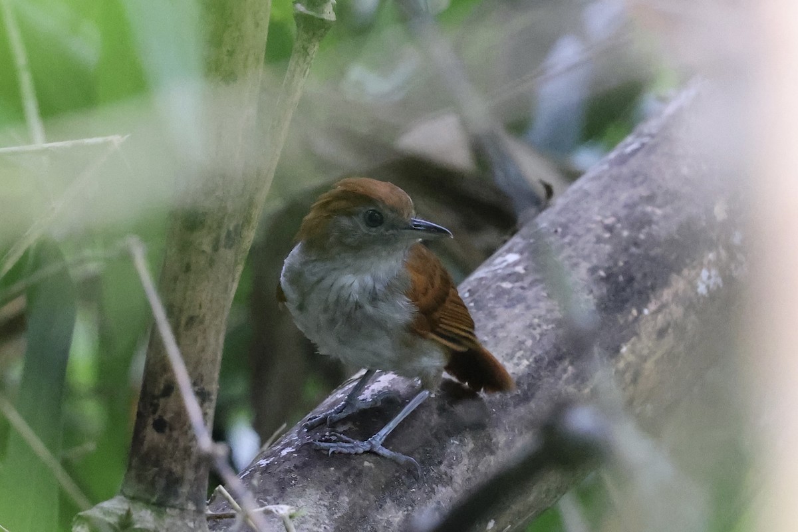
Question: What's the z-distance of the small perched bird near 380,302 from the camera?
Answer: 30.6 cm

